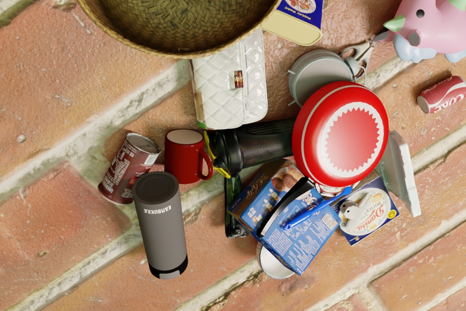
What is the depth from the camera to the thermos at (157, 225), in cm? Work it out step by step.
Opposite edges: (153, 171), (168, 279)
True size parallel to the image plane ≈ 21.3 cm
Apparent size = √((168 - 153)² + (279 - 171)²) = 109 px
Focal length ≈ 430 px
Depth = focal length × true size / apparent size = 430 × 21.3 / 109 = 84.0 cm
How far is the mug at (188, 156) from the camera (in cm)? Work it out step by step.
Opposite edges: (188, 129), (188, 184)
True size parallel to the image plane ≈ 10.4 cm
Apparent size = 184 - 129 = 55 px
Depth = focal length × true size / apparent size = 430 × 10.4 / 55 = 81.3 cm
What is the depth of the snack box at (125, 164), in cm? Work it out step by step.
Opposite edges: (147, 137), (110, 201)
True size parallel to the image plane ≈ 14.0 cm
Apparent size = √((147 - 110)² + (201 - 137)²) = 74 px
Depth = focal length × true size / apparent size = 430 × 14.0 / 74 = 81.4 cm
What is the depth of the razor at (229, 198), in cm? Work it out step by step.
Opposite edges: (231, 175), (240, 237)
True size parallel to the image plane ≈ 13.4 cm
Apparent size = √((240 - 231)² + (237 - 175)²) = 63 px
Depth = focal length × true size / apparent size = 430 × 13.4 / 63 = 91.5 cm
